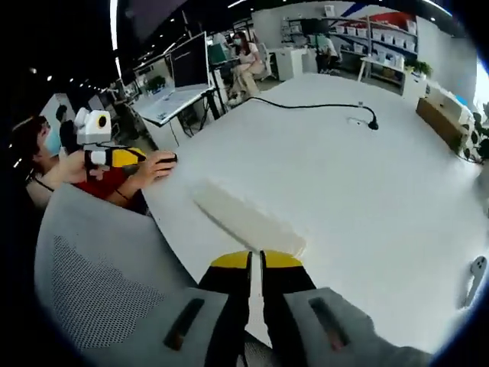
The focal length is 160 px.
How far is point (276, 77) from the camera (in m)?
3.321
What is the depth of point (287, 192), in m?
0.312
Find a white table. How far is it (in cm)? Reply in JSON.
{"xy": [360, 191], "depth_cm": 27.1}
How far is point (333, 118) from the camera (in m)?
0.457
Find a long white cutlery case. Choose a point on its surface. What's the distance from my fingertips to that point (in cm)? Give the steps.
Where the fingertips would meet: at (266, 244), depth ≈ 12.8 cm
Long white cutlery case: at (249, 222), depth ≈ 28.6 cm
Ahead = object depth - fingertip depth = 28.6 - 12.8 = 15.8 cm
Right of the fingertips ≈ -1.7 cm
Down from the fingertips ≈ 2.6 cm
Distance = √(ahead² + right² + down²) = √(15.8² + (-1.7)² + 2.6²) = 16.1 cm
